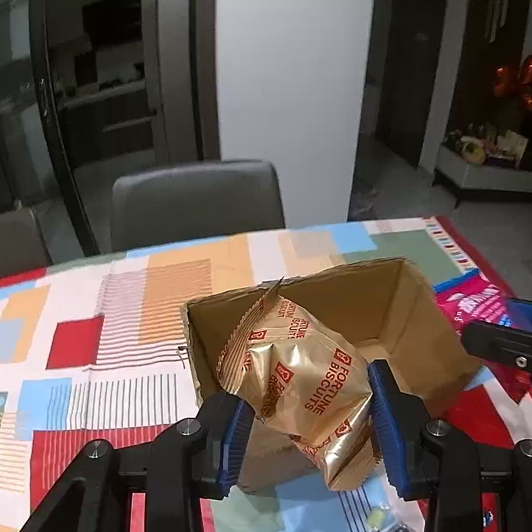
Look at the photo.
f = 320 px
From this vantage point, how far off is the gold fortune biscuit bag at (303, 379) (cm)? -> 10 cm
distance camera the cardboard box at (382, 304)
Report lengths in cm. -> 38 cm
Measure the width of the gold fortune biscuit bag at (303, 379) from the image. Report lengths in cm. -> 4 cm
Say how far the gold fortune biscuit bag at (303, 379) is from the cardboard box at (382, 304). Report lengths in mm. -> 289 mm
